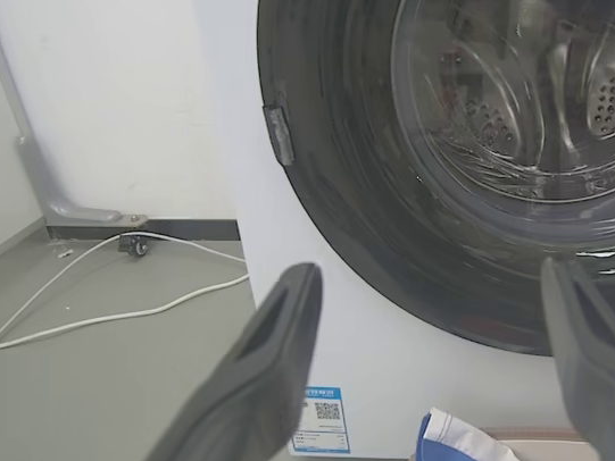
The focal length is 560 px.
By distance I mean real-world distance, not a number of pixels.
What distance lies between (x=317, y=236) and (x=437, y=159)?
132 mm

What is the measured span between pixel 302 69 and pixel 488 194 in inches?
7.78

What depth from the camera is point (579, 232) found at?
0.472 meters

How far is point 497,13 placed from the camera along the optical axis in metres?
0.428

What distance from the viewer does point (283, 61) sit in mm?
430

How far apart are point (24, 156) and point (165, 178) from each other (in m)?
0.269

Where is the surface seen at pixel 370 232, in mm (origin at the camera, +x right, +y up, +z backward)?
(52, -2, -479)

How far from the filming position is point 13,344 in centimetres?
107.7

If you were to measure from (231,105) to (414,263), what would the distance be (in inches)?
7.87

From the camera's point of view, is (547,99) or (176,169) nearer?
(547,99)

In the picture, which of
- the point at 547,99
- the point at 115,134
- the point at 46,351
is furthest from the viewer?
the point at 115,134

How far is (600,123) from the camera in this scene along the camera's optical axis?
44.6 centimetres

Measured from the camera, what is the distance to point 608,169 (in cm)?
46.3

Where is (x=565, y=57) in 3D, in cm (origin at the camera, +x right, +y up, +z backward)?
(20.8, 14.5, -42.8)

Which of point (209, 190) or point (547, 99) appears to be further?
point (209, 190)

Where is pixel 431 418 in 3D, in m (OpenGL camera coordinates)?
(0.109, -0.172, -0.497)

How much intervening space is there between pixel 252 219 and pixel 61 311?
728 millimetres

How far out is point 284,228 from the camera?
0.540 metres

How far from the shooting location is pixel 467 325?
1.607 ft

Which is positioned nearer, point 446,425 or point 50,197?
point 446,425

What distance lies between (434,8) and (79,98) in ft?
3.111

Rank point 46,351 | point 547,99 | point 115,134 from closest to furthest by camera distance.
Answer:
point 547,99 → point 46,351 → point 115,134

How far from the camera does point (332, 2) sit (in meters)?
0.408
